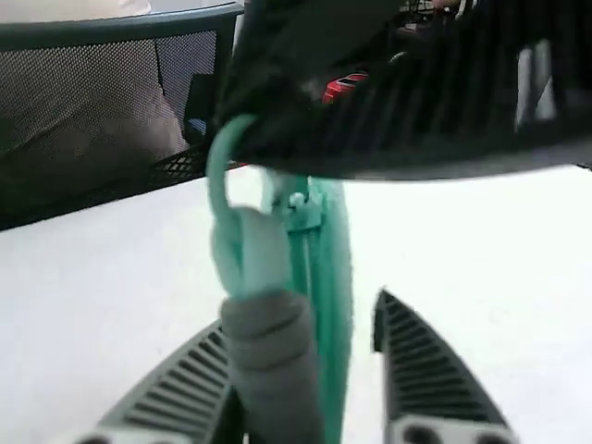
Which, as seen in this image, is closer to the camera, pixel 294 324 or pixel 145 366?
pixel 294 324

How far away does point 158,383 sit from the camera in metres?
0.09

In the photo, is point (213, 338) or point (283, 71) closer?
point (283, 71)

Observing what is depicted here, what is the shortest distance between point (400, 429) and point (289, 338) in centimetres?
2.5

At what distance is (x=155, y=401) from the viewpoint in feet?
0.28

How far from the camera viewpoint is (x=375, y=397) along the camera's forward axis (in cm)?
30.8

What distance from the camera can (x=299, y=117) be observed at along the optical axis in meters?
0.07

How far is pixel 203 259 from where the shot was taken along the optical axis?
0.41 meters

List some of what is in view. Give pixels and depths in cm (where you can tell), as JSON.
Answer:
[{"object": "dark mesh chair", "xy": [93, 103]}, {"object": "grey zip puller", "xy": [269, 343], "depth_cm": 8.1}]

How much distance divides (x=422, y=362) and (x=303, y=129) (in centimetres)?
5.9

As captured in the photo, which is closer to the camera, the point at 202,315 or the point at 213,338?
the point at 213,338

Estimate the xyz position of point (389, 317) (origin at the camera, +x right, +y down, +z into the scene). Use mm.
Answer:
(28, 27, 112)

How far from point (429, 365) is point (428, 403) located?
12 mm

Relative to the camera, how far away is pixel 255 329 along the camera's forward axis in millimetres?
80

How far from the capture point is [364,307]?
374mm

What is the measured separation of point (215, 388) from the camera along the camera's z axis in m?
0.09

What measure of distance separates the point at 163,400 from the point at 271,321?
29 mm

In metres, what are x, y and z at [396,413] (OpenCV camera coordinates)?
(0.021, 0.038, 0.081)
